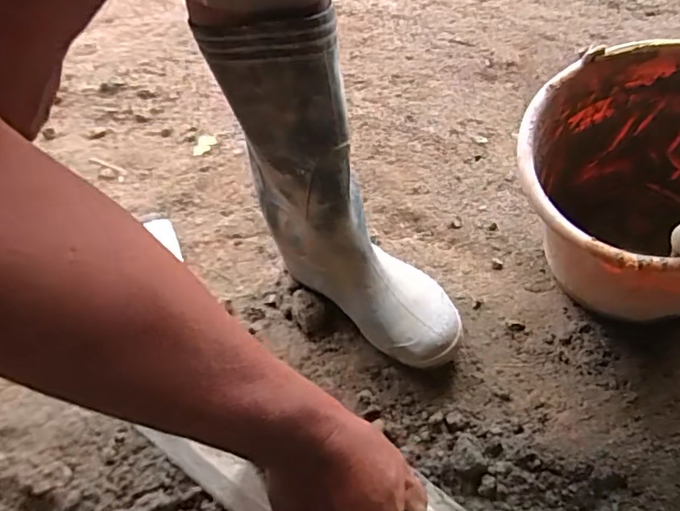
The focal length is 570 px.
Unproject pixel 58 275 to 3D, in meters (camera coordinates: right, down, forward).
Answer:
(-0.117, 0.008, 0.266)

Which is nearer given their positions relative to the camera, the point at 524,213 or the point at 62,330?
the point at 62,330

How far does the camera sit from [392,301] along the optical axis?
61.7 cm

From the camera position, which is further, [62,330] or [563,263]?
[563,263]

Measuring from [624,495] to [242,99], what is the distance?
51.4 cm

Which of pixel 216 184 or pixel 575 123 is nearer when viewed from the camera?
pixel 575 123

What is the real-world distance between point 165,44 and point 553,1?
33.14 inches

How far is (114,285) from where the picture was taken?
28.4 cm

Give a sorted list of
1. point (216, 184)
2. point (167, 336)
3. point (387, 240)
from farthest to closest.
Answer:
1. point (216, 184)
2. point (387, 240)
3. point (167, 336)

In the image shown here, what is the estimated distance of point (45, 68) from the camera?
14.94 inches

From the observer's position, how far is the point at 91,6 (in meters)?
0.38

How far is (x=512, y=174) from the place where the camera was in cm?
82.0

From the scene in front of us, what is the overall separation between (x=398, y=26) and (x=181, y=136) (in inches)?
20.10

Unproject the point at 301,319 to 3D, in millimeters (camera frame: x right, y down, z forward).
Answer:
(-39, 74, 676)

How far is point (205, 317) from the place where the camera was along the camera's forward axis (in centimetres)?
31.8

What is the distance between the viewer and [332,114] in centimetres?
52.6

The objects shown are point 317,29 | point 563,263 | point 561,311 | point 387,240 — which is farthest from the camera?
point 387,240

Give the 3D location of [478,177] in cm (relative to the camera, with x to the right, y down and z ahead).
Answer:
(21.1, -11.6, 82.6)

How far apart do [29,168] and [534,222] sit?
613 millimetres

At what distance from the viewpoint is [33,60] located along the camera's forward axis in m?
0.37

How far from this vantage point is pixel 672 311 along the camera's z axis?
2.042ft

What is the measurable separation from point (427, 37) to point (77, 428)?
2.929 feet

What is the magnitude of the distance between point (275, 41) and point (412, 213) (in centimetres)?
36.0
